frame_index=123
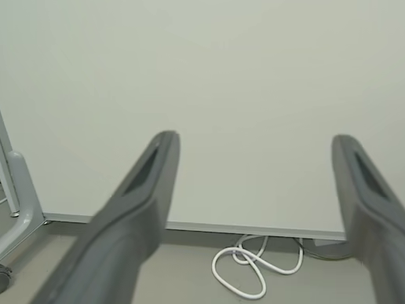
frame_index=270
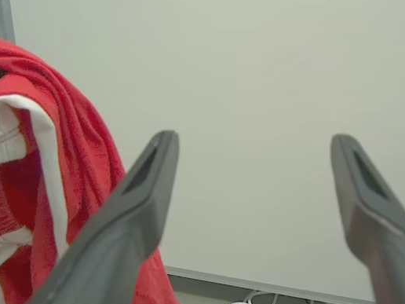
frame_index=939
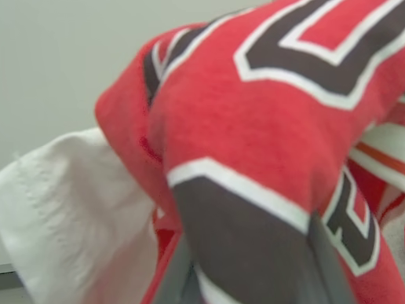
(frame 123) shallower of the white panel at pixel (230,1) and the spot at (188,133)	The white panel at pixel (230,1).
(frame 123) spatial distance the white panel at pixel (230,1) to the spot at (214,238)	21.7 inches.
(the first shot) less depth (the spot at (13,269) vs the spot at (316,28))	The spot at (316,28).
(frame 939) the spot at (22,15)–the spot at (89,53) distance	4.5 inches.
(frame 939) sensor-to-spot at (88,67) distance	26.9 inches.
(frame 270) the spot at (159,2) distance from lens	27.0 inches.
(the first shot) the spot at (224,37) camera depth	25.8 inches.
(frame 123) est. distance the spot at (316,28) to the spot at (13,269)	33.2 inches.
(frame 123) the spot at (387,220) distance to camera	3.0 inches.
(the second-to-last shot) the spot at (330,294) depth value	29.9 inches.
